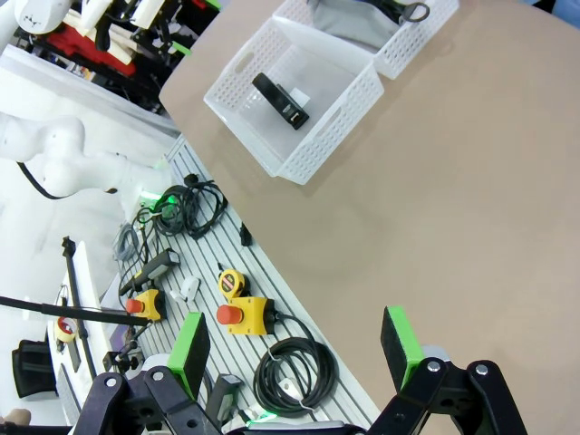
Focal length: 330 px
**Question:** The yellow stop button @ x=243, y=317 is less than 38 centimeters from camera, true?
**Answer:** No.

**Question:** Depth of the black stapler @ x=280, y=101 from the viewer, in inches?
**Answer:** 20.3 inches.

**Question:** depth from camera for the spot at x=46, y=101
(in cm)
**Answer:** 129.2 centimeters.

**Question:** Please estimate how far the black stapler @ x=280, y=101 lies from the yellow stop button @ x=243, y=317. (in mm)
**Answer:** 397 millimeters.

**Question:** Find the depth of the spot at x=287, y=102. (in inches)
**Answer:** 20.0 inches.

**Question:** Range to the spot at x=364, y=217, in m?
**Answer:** 0.432 meters.

